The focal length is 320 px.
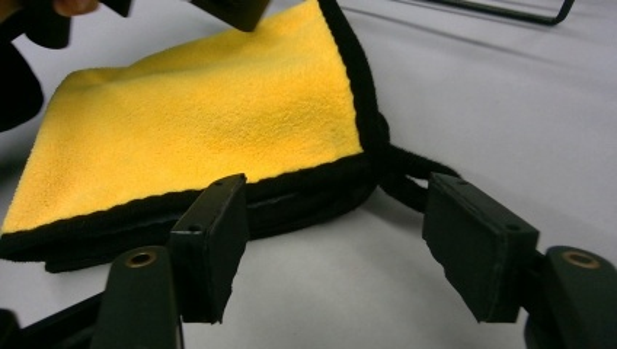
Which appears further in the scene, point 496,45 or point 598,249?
point 496,45

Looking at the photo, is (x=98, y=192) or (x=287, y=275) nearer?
(x=287, y=275)

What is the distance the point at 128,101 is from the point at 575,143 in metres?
0.237

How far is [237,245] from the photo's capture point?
86mm

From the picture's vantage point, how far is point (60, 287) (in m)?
0.170

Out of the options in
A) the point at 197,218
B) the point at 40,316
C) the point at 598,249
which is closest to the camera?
the point at 197,218

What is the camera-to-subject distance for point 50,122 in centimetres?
19.5

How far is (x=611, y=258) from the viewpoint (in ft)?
0.375

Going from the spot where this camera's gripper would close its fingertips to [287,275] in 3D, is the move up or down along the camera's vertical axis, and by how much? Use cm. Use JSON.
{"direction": "down", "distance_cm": 3.9}

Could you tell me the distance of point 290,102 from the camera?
153 millimetres

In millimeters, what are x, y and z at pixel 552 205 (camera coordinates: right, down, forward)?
(100, 13, 128)

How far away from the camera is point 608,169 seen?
0.425ft

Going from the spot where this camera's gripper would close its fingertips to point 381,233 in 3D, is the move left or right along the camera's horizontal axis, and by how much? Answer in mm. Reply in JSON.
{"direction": "right", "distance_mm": 24}

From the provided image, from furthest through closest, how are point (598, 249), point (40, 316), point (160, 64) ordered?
point (160, 64) → point (40, 316) → point (598, 249)

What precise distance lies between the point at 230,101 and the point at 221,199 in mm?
97

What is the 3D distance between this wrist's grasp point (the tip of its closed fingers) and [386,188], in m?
0.043

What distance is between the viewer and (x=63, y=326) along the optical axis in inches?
2.40

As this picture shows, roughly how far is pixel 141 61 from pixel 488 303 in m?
0.253

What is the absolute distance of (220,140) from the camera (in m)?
0.162

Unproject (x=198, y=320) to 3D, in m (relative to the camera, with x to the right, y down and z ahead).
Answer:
(-0.024, 0.032, 0.069)

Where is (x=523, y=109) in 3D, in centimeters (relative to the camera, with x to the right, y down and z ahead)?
(10.5, -3.1, 15.3)

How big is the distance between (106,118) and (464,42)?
0.220 metres

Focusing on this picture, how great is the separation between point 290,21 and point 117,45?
0.196 m

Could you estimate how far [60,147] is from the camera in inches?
7.28

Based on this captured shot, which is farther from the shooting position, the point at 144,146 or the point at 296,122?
the point at 144,146

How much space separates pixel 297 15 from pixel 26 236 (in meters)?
0.190

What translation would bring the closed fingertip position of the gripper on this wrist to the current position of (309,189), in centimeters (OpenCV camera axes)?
(-0.8, 0.1, 3.2)
